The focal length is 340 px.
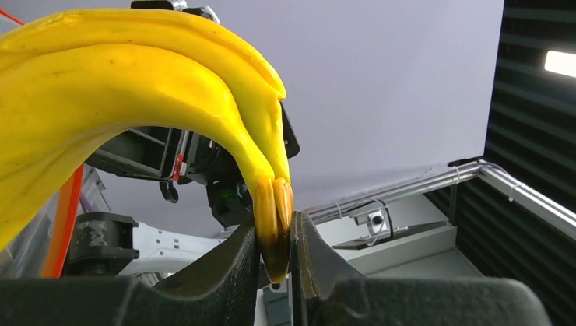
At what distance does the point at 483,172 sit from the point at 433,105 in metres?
0.240

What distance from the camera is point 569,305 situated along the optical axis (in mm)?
2404

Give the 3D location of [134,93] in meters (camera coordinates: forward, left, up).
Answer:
(0.109, 0.049, 0.022)

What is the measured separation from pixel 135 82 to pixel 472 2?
80.0 centimetres

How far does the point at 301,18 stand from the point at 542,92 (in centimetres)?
217.9

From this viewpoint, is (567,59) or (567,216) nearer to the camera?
(567,216)

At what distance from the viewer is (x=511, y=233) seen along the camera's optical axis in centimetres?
279.1

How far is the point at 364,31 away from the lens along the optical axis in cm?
69.5

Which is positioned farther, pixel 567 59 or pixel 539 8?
pixel 539 8

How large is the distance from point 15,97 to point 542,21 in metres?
2.656

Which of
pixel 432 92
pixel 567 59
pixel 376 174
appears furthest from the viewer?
pixel 567 59

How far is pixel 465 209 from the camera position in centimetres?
331.4

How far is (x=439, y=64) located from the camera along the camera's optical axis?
756mm

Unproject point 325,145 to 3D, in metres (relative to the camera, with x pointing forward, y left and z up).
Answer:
(0.795, -0.089, 0.040)

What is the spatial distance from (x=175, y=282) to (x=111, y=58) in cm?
7.7

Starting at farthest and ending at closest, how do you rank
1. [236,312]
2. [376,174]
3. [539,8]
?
[539,8], [376,174], [236,312]

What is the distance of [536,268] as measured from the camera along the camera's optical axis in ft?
8.539

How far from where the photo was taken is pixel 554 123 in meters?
2.089

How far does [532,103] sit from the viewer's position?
223.3 cm

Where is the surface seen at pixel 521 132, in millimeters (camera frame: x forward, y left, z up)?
(2372, -1671, 216)

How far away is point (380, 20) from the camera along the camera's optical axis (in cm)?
69.1

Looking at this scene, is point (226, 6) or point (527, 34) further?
point (527, 34)

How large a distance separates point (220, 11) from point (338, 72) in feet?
0.871
